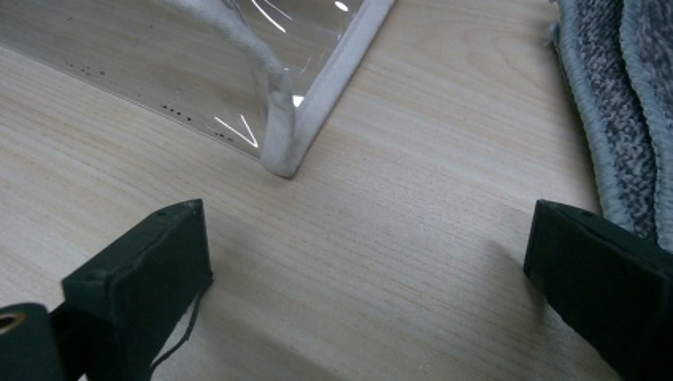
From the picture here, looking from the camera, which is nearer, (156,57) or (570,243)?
(570,243)

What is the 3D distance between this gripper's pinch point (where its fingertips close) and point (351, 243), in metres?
0.014

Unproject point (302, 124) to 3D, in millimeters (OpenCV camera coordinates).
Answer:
(-12, -23, 121)

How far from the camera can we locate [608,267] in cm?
6.3

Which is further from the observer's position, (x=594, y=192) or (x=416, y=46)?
(x=416, y=46)

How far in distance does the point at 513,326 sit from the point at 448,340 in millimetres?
18

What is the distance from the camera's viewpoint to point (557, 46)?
13.3 centimetres

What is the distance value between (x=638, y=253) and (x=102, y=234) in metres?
0.132

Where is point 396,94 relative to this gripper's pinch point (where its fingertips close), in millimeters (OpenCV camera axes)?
(14, -42, 17)

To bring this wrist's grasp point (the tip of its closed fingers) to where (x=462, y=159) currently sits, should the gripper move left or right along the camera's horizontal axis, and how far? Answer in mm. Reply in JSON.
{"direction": "right", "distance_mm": 34}

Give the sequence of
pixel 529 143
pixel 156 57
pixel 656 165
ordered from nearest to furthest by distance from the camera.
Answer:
pixel 656 165 < pixel 529 143 < pixel 156 57

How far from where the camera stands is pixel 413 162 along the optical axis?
0.379ft

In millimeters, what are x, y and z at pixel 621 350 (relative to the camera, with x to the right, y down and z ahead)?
(51, 29, 62)

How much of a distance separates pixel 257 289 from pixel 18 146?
0.101 m

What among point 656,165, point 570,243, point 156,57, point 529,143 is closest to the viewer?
point 570,243

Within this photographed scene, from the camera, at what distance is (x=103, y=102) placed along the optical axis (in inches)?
5.06

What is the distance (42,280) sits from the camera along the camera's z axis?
0.323ft

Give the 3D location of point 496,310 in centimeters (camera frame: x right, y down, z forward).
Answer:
(4.4, 3.3, 9.4)

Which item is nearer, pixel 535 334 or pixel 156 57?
pixel 535 334

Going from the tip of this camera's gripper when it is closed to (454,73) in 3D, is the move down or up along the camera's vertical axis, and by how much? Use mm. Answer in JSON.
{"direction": "up", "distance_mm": 52}

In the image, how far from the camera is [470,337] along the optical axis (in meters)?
0.091

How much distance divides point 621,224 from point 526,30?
9.2 centimetres

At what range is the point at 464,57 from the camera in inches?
5.42

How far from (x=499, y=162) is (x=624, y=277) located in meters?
0.061

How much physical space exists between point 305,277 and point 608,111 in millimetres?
107

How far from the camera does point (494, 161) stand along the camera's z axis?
11.6 centimetres

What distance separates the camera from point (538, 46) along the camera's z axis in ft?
0.461
